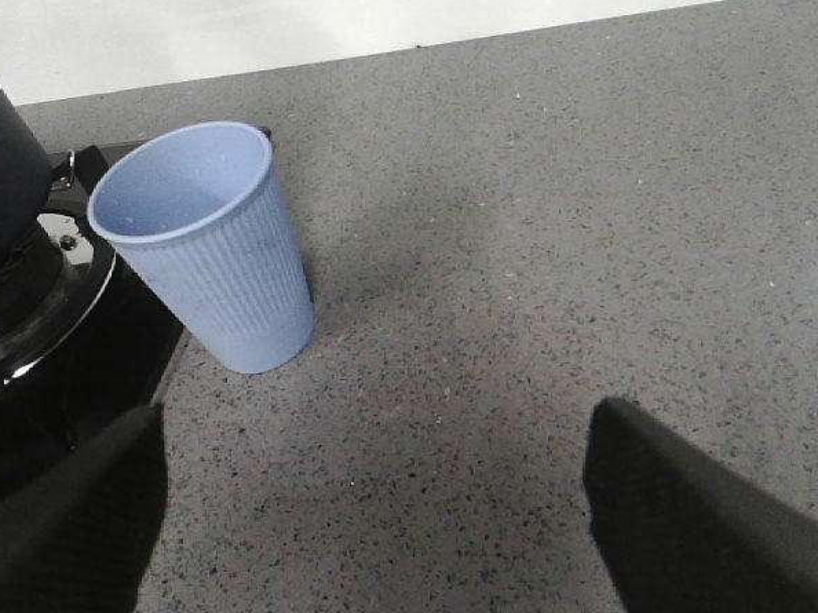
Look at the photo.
> Would a sideways shift to the camera's left take the gripper toward or away from the light blue ribbed cup?
toward
> To get farther from the light blue ribbed cup, which way should the gripper slide sideways in the camera's view, right or left?
right
